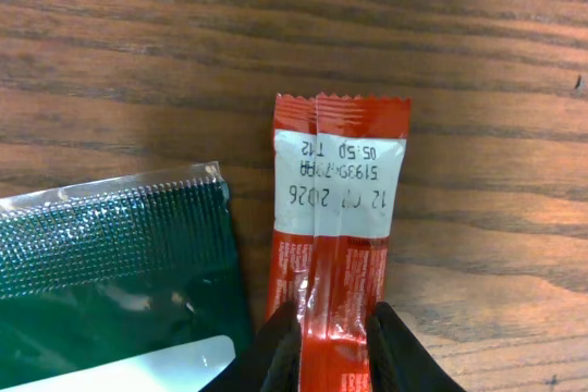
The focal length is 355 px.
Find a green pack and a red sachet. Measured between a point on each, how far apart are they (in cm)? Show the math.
Green pack: pixel (99, 284), depth ≈ 8.6 cm
Red sachet: pixel (344, 207), depth ≈ 8.8 cm
Gap in the image plane ≈ 6.3 cm
Depth gap = 8.8 - 8.6 = 0.2 cm
Distance = √(gap in the image plane² + depth gap²) = √(6.3² + 0.2²) = 6.3 cm
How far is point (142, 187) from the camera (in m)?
0.087
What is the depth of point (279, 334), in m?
0.078
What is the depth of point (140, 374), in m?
0.087
